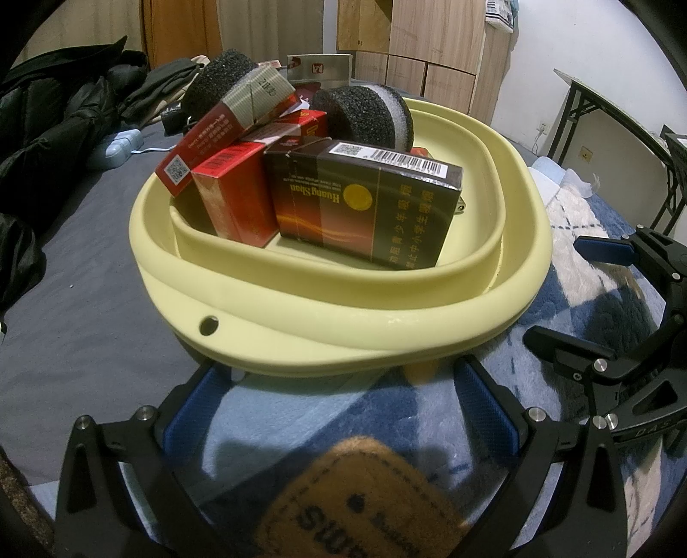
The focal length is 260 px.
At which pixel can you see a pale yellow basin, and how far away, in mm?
[326,317], 76 mm

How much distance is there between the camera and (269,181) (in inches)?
4.98

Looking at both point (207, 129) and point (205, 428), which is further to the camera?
point (207, 129)

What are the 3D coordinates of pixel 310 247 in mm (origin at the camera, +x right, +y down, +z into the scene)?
(-17, -22, 150)

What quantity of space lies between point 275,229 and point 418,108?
0.184 metres

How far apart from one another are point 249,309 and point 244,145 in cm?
8.9

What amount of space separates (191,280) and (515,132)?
2.127 meters

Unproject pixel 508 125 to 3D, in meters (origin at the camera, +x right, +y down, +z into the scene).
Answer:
(1.208, -1.148, 1.379)

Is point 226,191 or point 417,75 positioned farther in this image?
point 417,75

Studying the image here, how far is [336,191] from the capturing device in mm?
117

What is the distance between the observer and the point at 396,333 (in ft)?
0.244

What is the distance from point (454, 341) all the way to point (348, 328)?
0.034 meters

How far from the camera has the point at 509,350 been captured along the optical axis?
0.115 m

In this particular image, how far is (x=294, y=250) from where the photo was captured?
0.487 feet

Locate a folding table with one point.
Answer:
(614, 112)

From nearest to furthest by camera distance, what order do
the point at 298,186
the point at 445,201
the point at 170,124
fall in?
the point at 445,201 < the point at 298,186 < the point at 170,124

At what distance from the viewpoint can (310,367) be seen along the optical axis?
75 mm

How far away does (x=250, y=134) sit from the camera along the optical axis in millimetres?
124

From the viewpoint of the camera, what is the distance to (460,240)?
15.5cm

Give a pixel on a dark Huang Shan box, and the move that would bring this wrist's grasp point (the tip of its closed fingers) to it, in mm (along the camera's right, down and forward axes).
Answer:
(365, 210), offset (12, -69, -12)
